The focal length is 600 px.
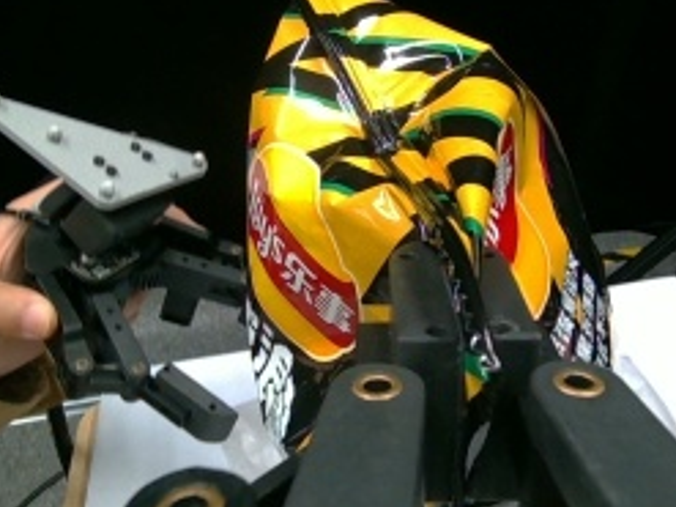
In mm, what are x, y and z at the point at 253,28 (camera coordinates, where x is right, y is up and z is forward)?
(-147, 397, 1061)

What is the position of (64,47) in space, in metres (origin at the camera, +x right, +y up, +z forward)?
(-0.461, 0.349, 1.048)

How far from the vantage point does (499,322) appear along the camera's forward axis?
0.082 m

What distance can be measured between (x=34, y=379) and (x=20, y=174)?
944 millimetres

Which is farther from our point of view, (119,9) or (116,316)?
(119,9)

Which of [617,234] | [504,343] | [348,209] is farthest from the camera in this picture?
[617,234]

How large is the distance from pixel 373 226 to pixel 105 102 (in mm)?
1112

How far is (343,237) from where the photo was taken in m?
0.122

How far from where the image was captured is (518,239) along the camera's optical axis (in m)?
0.123

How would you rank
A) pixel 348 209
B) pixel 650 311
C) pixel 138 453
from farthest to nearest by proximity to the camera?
pixel 650 311 → pixel 138 453 → pixel 348 209

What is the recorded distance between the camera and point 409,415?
6.4 centimetres

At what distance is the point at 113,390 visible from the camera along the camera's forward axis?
266mm

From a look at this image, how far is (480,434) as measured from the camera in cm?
8.1

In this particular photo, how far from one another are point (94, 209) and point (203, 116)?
0.926 metres

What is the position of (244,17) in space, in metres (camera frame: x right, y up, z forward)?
(-0.160, 0.411, 1.050)

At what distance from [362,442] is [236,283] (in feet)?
0.881

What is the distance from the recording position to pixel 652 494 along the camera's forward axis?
51 millimetres

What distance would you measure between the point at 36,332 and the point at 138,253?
0.199 ft

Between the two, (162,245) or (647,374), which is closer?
(162,245)

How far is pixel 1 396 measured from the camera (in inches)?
13.70

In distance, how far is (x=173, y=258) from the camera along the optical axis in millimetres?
316

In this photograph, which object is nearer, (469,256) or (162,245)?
(469,256)
